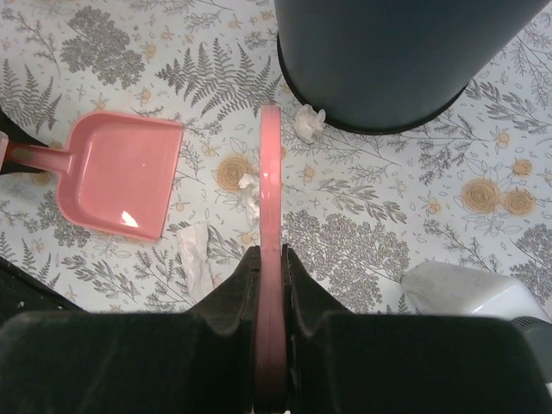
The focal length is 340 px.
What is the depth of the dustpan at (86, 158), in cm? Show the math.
Real size ≈ 13.4 cm
Opposite edges: (74, 223), (95, 112)
Size in the image = sqrt((95 - 74)^2 + (223 - 112)^2) = 113 px
Distance = focal length * real size / size in the image = 340 * 13.4 / 113 = 40.3 cm
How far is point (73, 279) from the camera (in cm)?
41.4
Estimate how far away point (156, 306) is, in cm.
40.2
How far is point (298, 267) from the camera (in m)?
0.113
